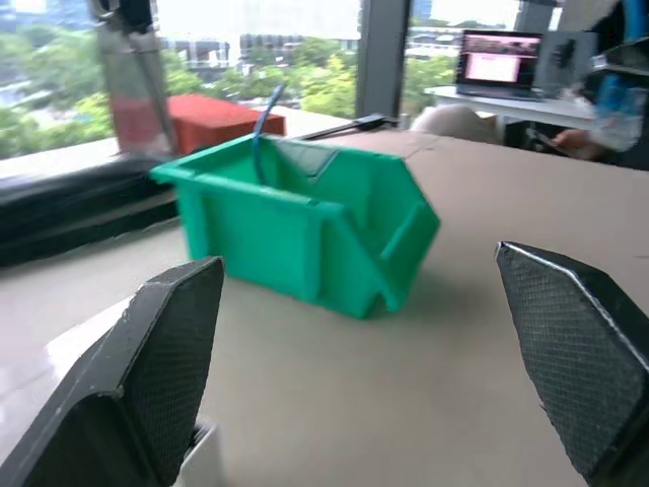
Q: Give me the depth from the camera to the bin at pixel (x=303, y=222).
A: Around 9.5 inches
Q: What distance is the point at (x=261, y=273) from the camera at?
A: Around 11.2 inches
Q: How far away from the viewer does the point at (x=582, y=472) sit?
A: Around 2.7 inches
